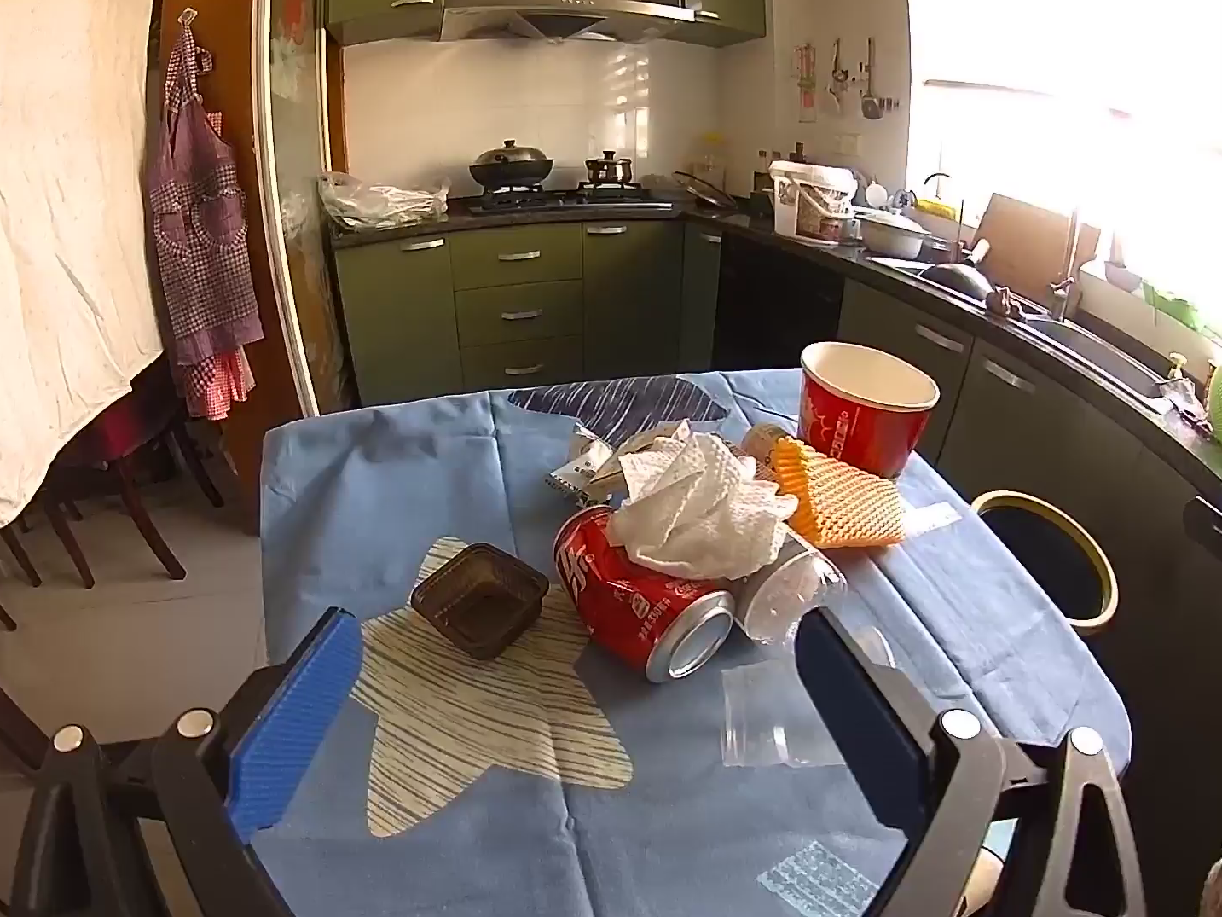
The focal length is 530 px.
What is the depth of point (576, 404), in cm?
54.2
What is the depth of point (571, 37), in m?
1.621
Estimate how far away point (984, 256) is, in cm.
103.0
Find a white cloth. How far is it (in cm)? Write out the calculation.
Location: (698, 514)
Opposite edges: (674, 575), (720, 439)
Apparent size = √((720 - 674)² + (575 - 439)²) = 144 px
Actual size ≈ 8.2 cm
Distance = focal length × actual size / apparent size = 530 × 8.2 / 144 = 30.2 cm
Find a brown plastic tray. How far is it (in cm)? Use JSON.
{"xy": [485, 595], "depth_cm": 34.8}
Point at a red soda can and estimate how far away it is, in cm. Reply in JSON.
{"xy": [660, 623], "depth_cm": 25.8}
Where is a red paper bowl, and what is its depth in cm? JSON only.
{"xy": [864, 403], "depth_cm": 36.1}
